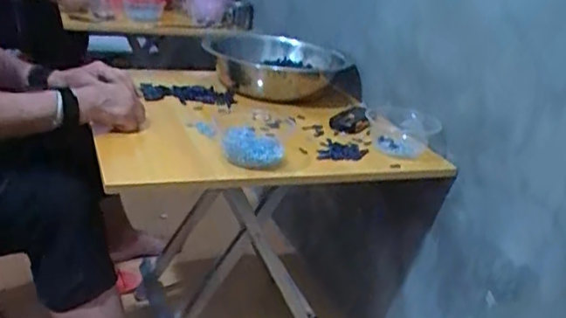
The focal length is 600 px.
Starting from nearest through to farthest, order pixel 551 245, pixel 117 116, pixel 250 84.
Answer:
pixel 551 245 → pixel 117 116 → pixel 250 84

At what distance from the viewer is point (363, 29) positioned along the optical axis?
1.368 metres

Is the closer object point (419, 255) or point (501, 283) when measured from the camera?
point (501, 283)

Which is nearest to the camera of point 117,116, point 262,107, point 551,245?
point 551,245

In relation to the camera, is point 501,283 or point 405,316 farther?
point 405,316

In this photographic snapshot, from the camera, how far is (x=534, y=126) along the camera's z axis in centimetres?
93.0

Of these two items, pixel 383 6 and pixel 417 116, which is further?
pixel 383 6

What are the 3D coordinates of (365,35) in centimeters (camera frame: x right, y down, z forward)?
(18.9, -28.3, 136.7)

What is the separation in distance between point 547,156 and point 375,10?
0.581 meters

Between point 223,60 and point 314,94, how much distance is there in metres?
0.223

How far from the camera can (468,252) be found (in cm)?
107.0

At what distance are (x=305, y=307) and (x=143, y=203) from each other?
0.417 metres

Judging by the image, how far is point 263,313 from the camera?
4.236 feet

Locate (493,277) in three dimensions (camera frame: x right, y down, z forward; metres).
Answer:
(0.356, 0.200, 1.010)

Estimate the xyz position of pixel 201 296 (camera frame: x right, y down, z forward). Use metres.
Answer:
(-0.173, 0.291, 1.261)

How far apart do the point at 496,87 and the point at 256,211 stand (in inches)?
20.03

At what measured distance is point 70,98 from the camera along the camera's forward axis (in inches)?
37.45

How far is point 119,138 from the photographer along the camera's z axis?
1.067 metres

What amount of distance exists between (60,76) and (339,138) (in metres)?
0.608

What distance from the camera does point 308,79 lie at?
1272 millimetres

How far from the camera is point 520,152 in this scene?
0.963 m

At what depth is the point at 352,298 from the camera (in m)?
1.310

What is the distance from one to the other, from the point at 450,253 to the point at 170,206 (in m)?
0.599
